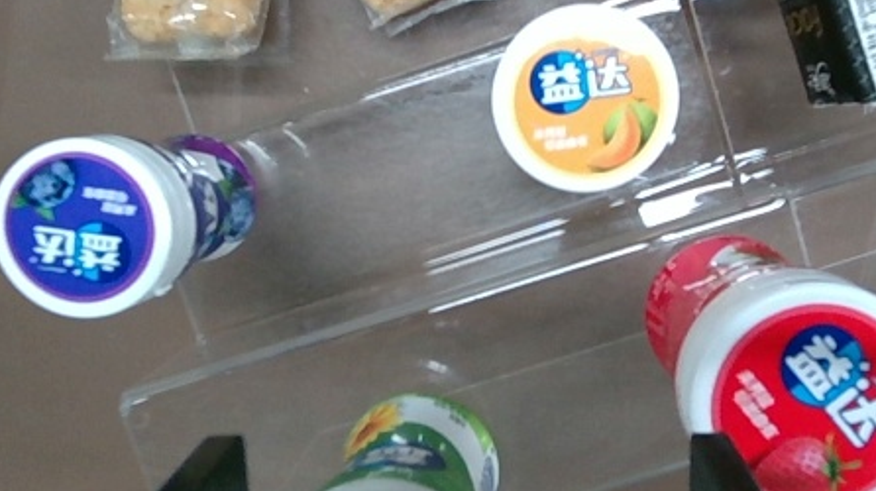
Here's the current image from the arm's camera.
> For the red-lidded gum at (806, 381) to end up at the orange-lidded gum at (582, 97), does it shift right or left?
left
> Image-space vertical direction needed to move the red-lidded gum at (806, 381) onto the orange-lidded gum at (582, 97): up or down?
up
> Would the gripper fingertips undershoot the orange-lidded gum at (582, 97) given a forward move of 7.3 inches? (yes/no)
no
